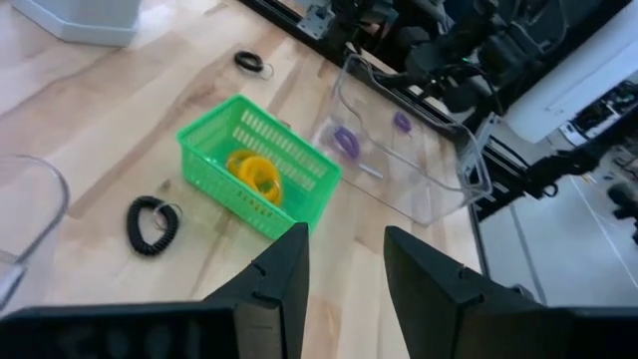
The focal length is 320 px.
Question: Within 50 mm, is the end effector aimed at the small green basket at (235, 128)? Reply YES or NO.
Answer: NO

Question: Side of the orange-yellow coiled keychain with respect to the end effector: left or right?
Answer: left

Question: Looking down the gripper's axis, how far ahead of the tips is the small green basket (mm)?
Answer: 301 mm

